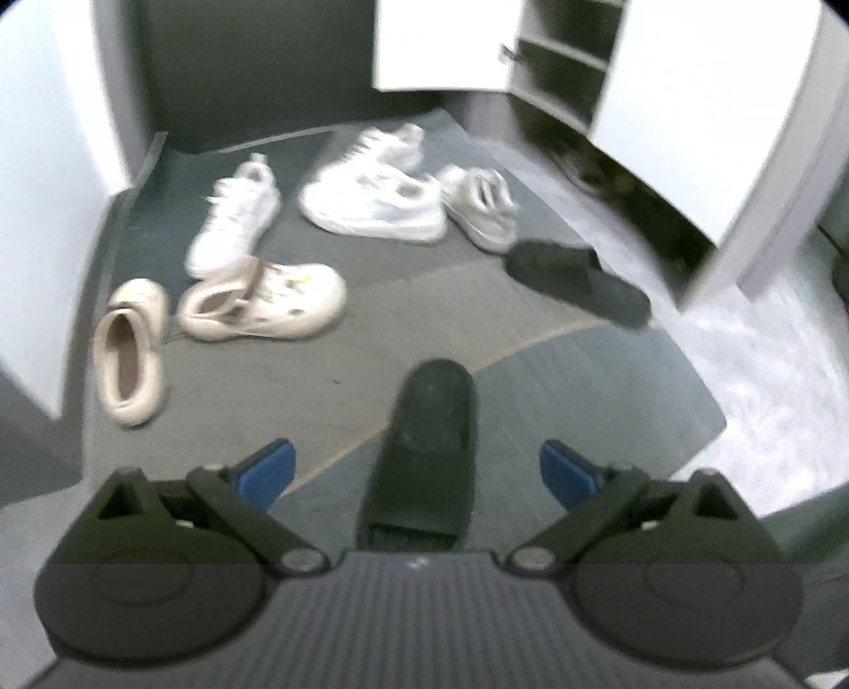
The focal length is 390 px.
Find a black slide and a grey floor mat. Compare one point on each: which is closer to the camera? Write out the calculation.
Black slide: at (425, 451), depth: about 45.7 cm
Grey floor mat: at (584, 392), depth: about 53.7 cm
Comparison: 45.7 < 53.7
Answer: black slide
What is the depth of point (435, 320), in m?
0.593
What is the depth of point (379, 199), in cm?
64.2
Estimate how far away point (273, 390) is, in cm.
49.6
